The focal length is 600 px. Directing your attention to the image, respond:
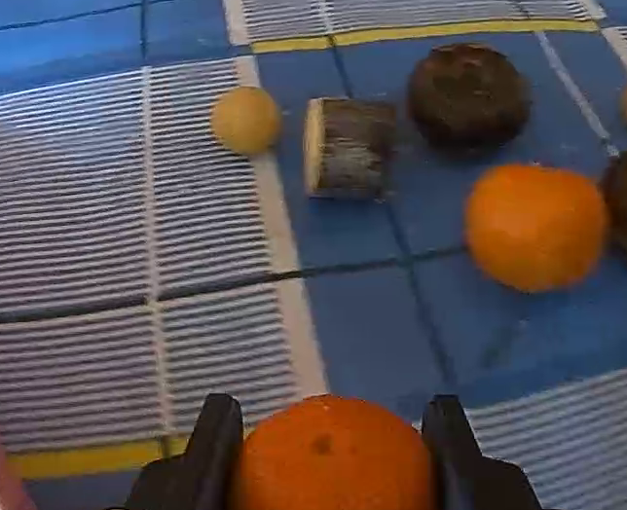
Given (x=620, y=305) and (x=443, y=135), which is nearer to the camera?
(x=620, y=305)

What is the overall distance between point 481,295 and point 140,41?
0.174 metres

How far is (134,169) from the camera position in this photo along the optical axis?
202 mm

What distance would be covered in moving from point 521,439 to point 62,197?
0.543 feet

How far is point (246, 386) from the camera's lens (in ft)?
0.520

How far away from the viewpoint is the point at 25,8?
256 mm

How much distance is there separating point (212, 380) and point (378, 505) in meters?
0.081

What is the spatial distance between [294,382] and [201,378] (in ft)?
0.084

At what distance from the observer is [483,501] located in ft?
0.265

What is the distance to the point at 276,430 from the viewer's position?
98 millimetres

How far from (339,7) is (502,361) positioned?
0.172 metres

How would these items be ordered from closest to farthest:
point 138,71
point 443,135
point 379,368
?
point 379,368, point 443,135, point 138,71

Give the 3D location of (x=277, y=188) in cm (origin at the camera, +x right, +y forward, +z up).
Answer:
(-1.2, 19.6, 2.2)

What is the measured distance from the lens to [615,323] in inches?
6.60

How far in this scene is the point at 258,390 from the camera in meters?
0.158

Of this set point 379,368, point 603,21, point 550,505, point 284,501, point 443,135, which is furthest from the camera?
point 603,21

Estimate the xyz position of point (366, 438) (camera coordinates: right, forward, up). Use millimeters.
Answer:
(9, 95, -30)

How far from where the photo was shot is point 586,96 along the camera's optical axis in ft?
0.734

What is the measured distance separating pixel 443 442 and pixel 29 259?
0.144 meters

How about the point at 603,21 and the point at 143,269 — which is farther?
the point at 603,21

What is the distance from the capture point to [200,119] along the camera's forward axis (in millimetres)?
214

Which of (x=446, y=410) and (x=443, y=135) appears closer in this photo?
(x=446, y=410)

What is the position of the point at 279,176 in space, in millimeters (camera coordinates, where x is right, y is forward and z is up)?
(-11, 199, 26)
